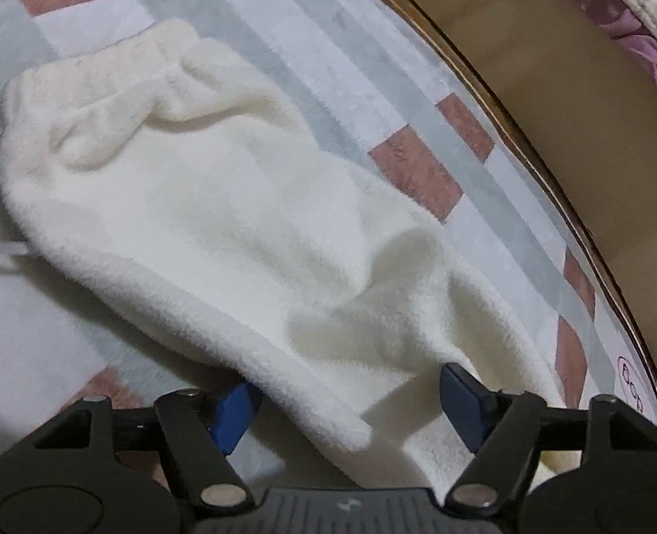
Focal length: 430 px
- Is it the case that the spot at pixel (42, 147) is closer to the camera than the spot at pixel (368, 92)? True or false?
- True
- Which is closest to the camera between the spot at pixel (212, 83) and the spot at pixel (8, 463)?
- The spot at pixel (8, 463)
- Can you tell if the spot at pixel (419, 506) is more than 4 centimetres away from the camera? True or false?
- True
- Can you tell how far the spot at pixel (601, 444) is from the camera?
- Approximately 7 centimetres
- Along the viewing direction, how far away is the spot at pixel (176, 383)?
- Approximately 14 centimetres
